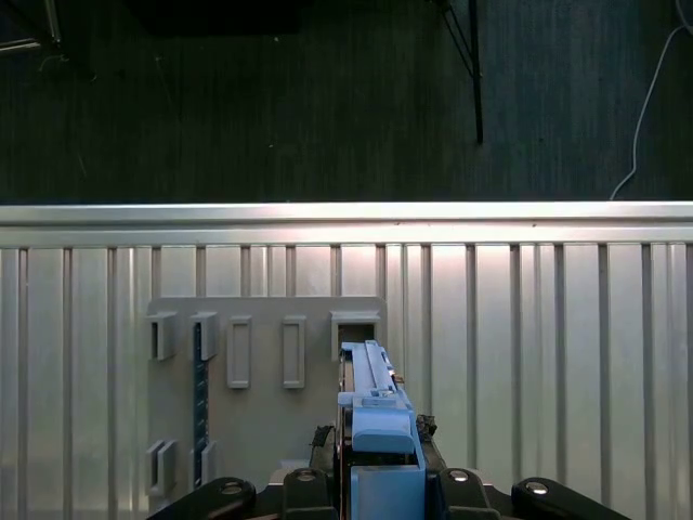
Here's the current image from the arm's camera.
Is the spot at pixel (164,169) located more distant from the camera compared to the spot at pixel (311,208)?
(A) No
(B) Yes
(B)
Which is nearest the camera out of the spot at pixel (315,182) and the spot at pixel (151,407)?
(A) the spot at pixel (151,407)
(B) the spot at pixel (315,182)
(A)
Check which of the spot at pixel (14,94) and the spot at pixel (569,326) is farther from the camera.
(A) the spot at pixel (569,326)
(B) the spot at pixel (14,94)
(B)
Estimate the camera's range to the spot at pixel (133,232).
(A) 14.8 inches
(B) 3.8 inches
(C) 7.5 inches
(A)
